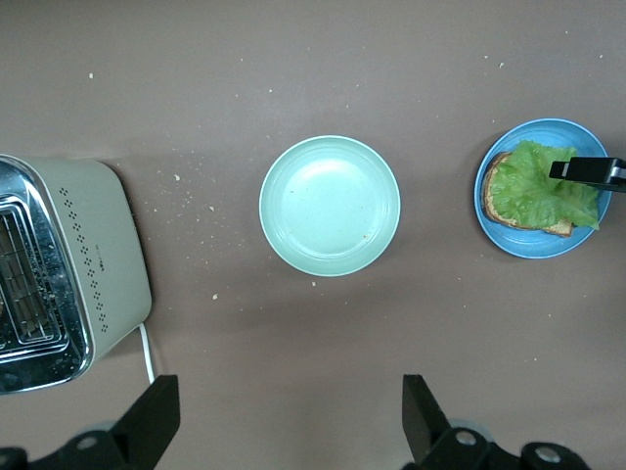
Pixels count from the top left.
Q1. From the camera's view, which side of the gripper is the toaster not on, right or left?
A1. right

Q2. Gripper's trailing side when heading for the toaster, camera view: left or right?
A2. right

